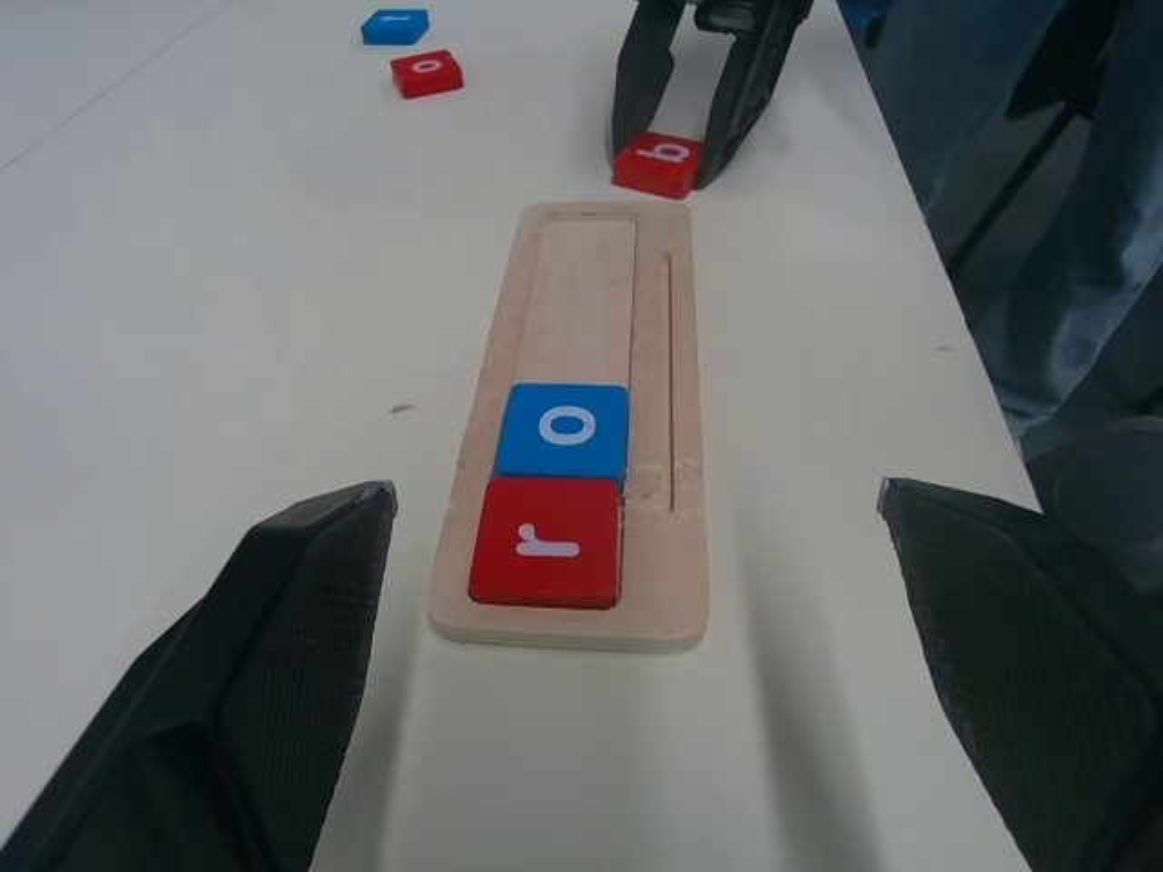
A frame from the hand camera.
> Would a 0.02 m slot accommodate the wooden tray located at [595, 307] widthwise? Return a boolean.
false
